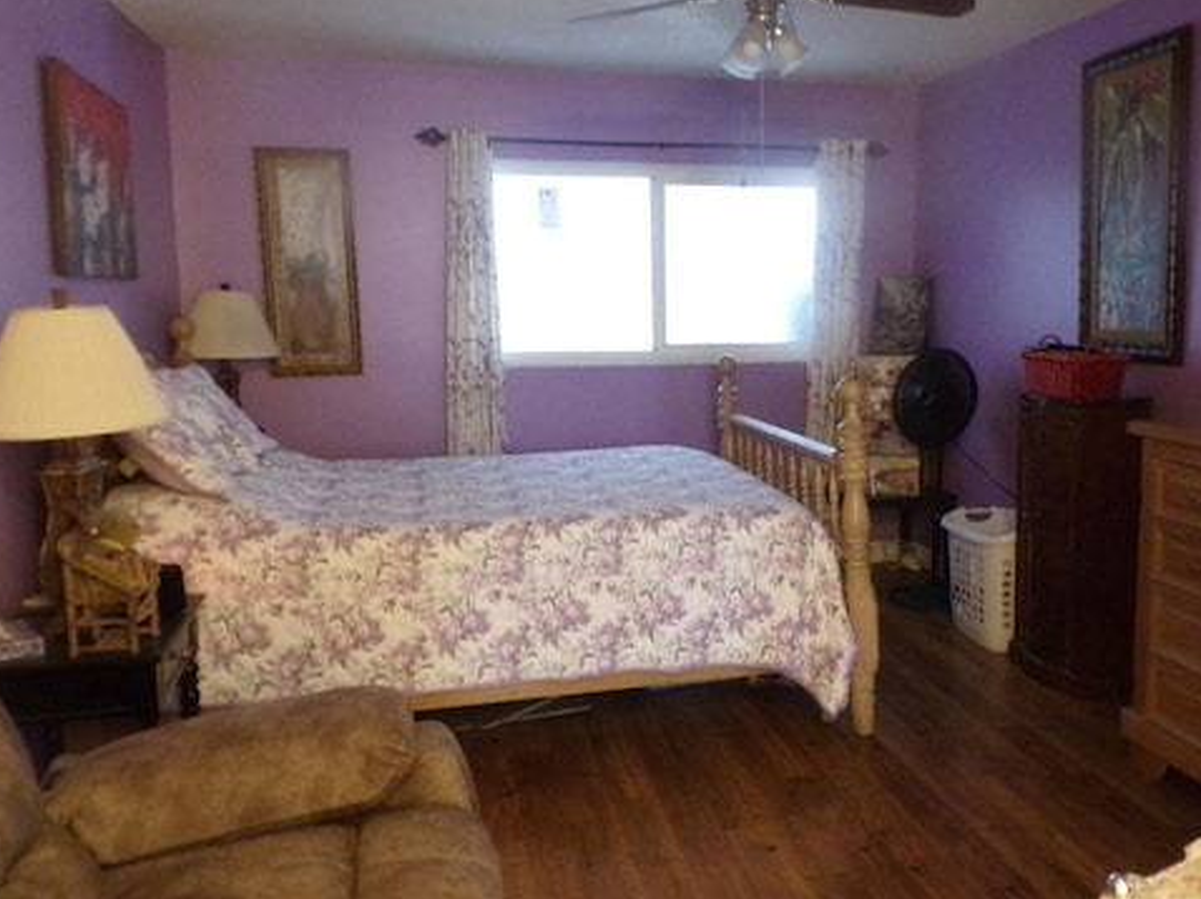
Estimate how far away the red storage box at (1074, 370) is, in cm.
327.7
